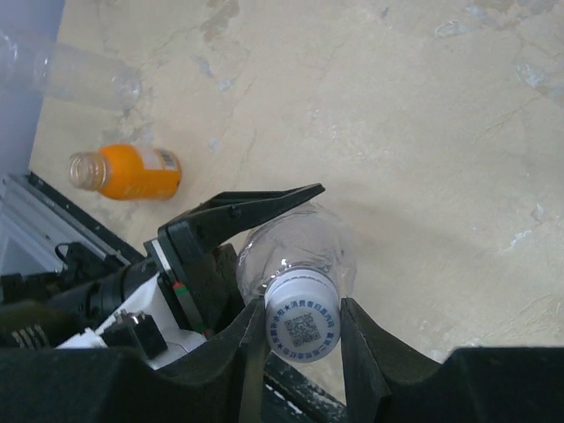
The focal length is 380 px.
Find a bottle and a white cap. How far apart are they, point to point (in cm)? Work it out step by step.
Bottle: pixel (8, 56), depth ~ 36.4 cm
White cap: pixel (301, 299), depth ~ 13.0 cm
Difference in the image plane ~ 34.0 cm
Depth difference = 36.4 - 13.0 = 23.4 cm
Straight-line distance = sqrt(difference in the image plane**2 + depth difference**2) = sqrt(34.0**2 + 23.4**2) = 41.3 cm
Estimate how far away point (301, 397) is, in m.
0.422
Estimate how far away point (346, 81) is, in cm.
37.7
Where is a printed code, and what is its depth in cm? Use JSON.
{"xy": [301, 328], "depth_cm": 13.3}
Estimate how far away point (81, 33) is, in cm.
54.3
